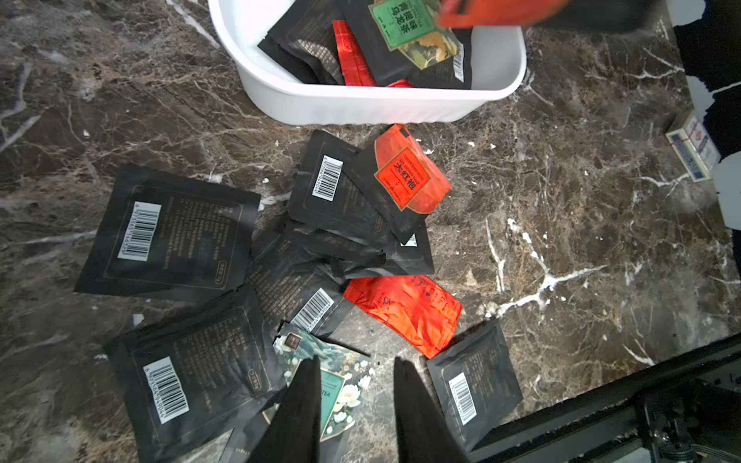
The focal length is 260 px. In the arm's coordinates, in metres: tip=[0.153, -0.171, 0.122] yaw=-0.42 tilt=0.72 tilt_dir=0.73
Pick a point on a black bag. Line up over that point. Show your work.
Black bag: pixel (171, 246)
Spot straight below the gripper: (314, 322)
Gap right in the image ~ -0.096 m
Gap up in the image ~ 0.051 m
Image right, in the arm's axes = (cos(yaw), sin(yaw)) = (cos(-0.42), sin(-0.42)) = (0.913, -0.408)
Image up, in the arm's axes = (-sin(yaw), cos(yaw)) = (0.408, 0.913)
Move = gap right * image right + gap up * image up = -0.096 * (0.913, -0.408) + 0.051 * (0.408, 0.913) = (-0.067, 0.086) m
Goal = tip + move = (0.153, -0.171) + (-0.067, 0.086) = (0.086, -0.085) m
Length of the move = sqrt((-0.067)**2 + 0.086**2) = 0.109 m
Lined up before the move (within 0.02 m)? 0.109 >= 0.02, so no
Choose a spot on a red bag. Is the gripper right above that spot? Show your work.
Red bag: pixel (407, 303)
Spot straight below the gripper: (314, 322)
Gap right in the image ~ 0.073 m
Gap up in the image ~ 0.012 m
Image right, in the arm's axes = (cos(yaw), sin(yaw)) = (cos(-0.42), sin(-0.42)) = (0.913, -0.408)
Image up, in the arm's axes = (-sin(yaw), cos(yaw)) = (0.408, 0.913)
Move = gap right * image right + gap up * image up = 0.073 * (0.913, -0.408) + 0.012 * (0.408, 0.913) = (0.072, -0.019) m
Goal = tip + move = (0.153, -0.171) + (0.072, -0.019) = (0.225, -0.190) m
Length of the move = sqrt(0.072**2 + (-0.019)**2) = 0.074 m
Lined up (within 0.02 m)? 0.074 >= 0.02, so no
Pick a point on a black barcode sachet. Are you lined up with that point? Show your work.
Black barcode sachet: pixel (328, 179)
Spot straight below the gripper: (314, 322)
Gap right in the image ~ 0.005 m
Gap up in the image ~ 0.102 m
Image right, in the arm's axes = (cos(yaw), sin(yaw)) = (cos(-0.42), sin(-0.42)) = (0.913, -0.408)
Image up, in the arm's axes = (-sin(yaw), cos(yaw)) = (0.408, 0.913)
Move = gap right * image right + gap up * image up = 0.005 * (0.913, -0.408) + 0.102 * (0.408, 0.913) = (0.046, 0.091) m
Goal = tip + move = (0.153, -0.171) + (0.046, 0.091) = (0.199, -0.080) m
Length of the move = sqrt(0.046**2 + 0.091**2) = 0.102 m
Lined up (within 0.02 m)? 0.102 >= 0.02, so no
